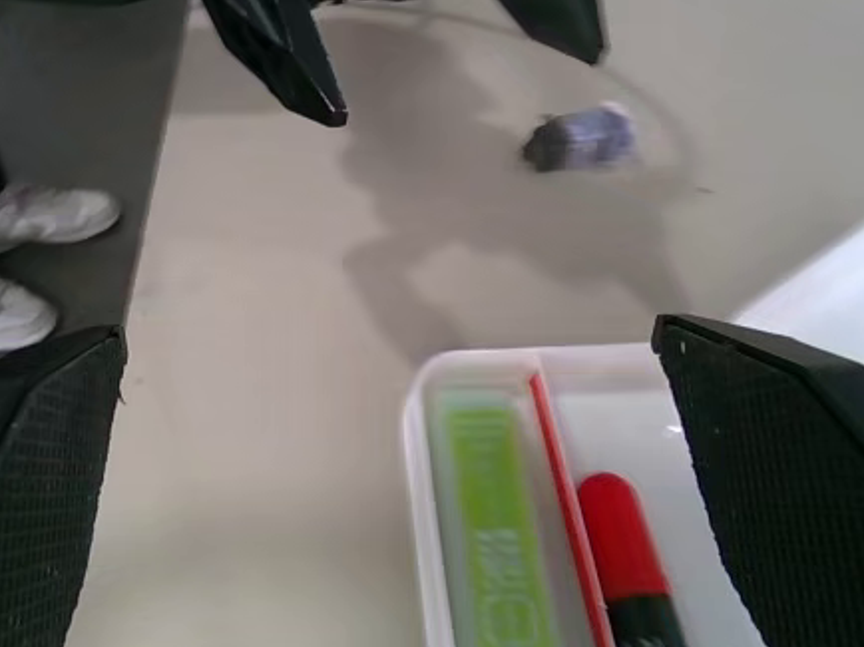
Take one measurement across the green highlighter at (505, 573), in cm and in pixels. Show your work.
Real size: about 2.3 cm
Edges: (449, 582), (546, 567)
Apparent size = sqrt((546 - 449)^2 + (582 - 567)^2) = 98 px
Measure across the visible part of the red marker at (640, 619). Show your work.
Real size: about 1.5 cm
Edges: (612, 628), (673, 610)
Apparent size = sqrt((673 - 612)^2 + (628 - 610)^2) = 64 px
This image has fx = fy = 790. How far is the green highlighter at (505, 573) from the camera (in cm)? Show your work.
Depth = focal length * real size / apparent size = 790 * 2.3 / 98 = 18.5 cm
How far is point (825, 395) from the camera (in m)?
0.071
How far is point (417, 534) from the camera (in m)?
0.199
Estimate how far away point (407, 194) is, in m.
0.281
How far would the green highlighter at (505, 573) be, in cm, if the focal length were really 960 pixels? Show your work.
Depth = focal length * real size / apparent size = 960 * 2.3 / 98 = 22.5 cm
